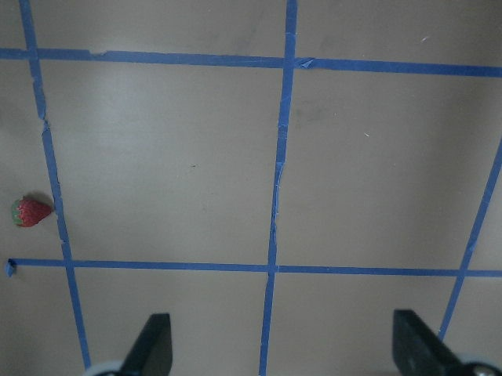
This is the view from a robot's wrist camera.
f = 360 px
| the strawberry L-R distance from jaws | left by 10 inches |
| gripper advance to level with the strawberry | 9 inches |
